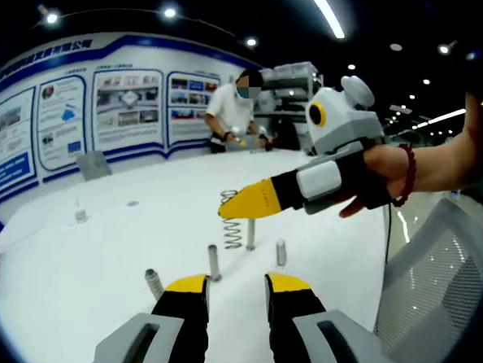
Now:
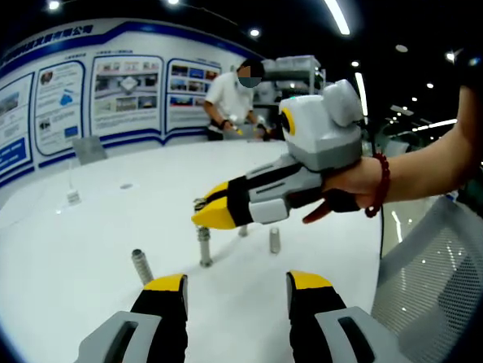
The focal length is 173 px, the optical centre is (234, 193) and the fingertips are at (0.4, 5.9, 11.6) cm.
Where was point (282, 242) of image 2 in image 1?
[288, 253]
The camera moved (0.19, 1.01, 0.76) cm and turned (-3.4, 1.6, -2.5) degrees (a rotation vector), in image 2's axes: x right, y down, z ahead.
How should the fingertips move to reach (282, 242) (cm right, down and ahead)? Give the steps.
Match in image 1: (288, 253)
Lens distortion: small
With the camera's turn undone = (288, 253) rotated by (3.4, -1.6, 2.5) degrees = (279, 243)
Disparity in x = 279 - 282 = -3 px, too small to triangulate
Depth ~ 26.4 cm
Right of the camera ~ 7.9 cm
Down from the camera ~ 7.9 cm
From the fingertips = (right, down, depth) - fingertips = (7.9, 7.9, 26.4) - (0.4, 5.9, 11.6) = (7.5, 2.0, 14.8) cm
Would the fingertips close on that exact spot? no
